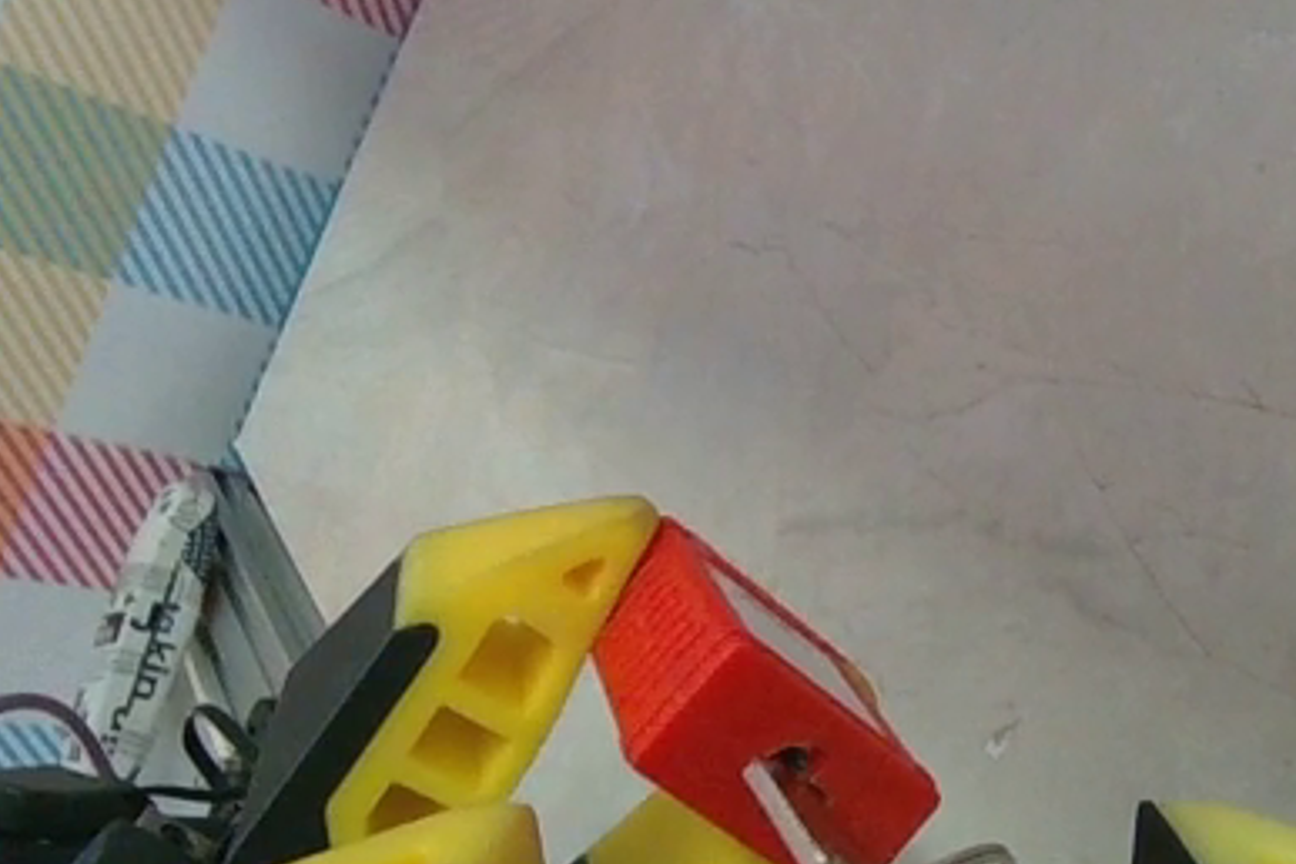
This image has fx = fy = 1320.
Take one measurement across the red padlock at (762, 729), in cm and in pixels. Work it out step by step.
Physical size: about 4.9 cm
Endpoints: (614, 611), (905, 843)
Size in pixels = sqrt((905 - 614)^2 + (843 - 611)^2) = 372 px
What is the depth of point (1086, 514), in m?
0.289
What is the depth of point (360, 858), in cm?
8.1
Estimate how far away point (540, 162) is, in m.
0.521
